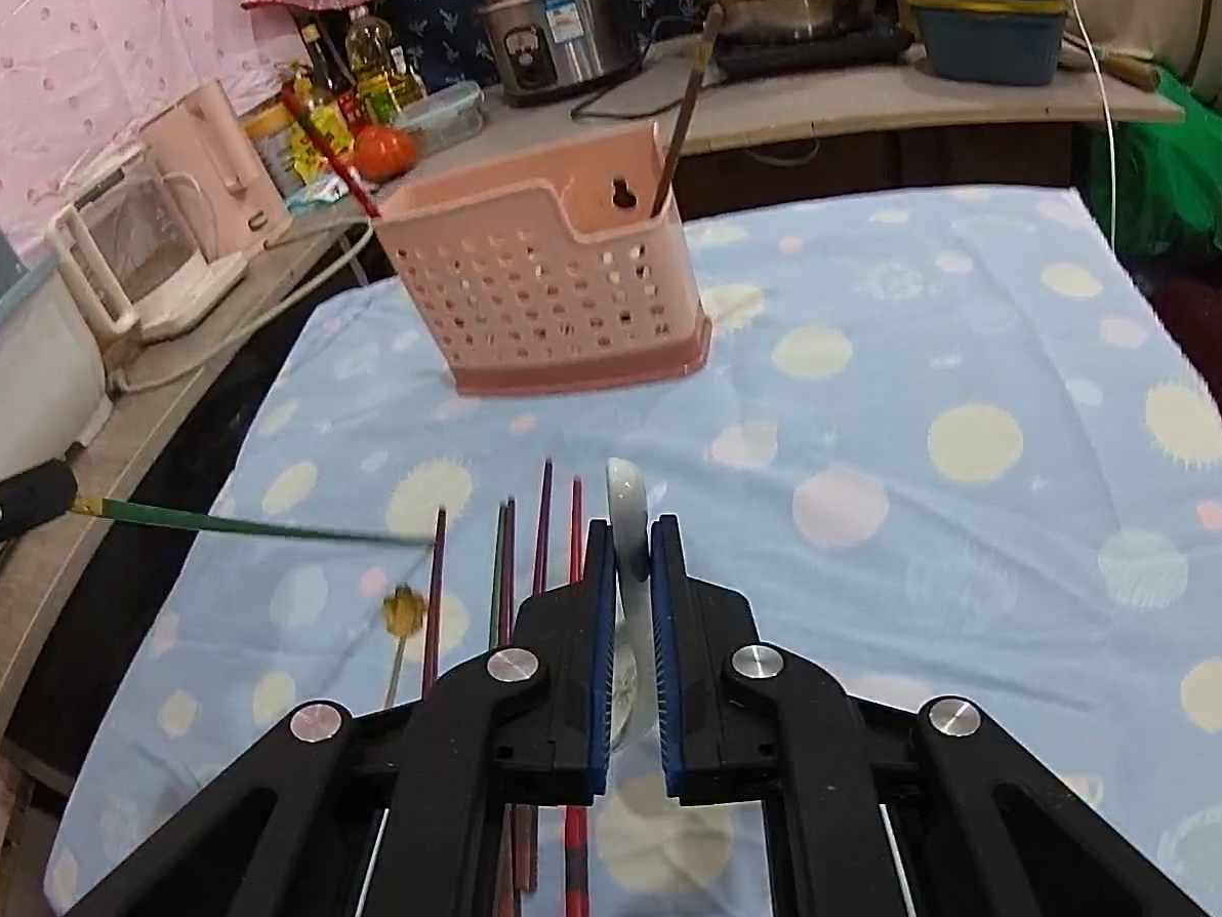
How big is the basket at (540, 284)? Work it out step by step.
Actual span ≈ 16.2 cm
Opposite edges: (512, 155), (572, 391)
Span in the image = √((572 − 512)² + (391 − 155)²) = 244 px
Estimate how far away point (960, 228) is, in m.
0.454
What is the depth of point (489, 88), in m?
1.263
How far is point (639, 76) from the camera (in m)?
0.969
